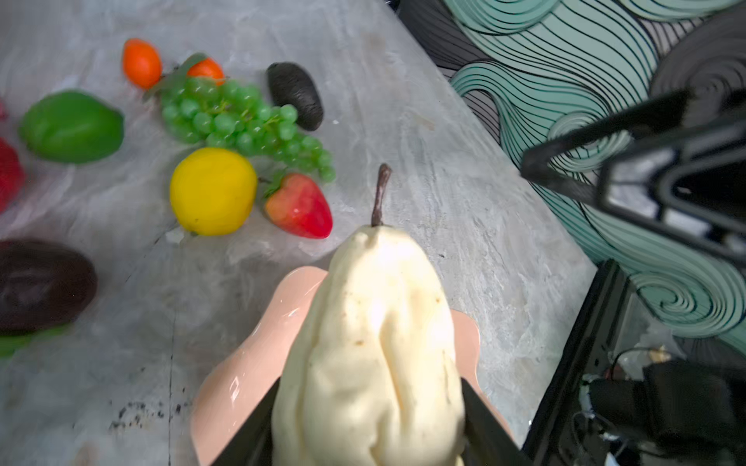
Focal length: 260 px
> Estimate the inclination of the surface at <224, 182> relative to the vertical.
74 deg
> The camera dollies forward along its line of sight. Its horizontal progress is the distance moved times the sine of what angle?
35 deg
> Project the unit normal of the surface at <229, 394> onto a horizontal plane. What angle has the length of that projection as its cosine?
39 deg
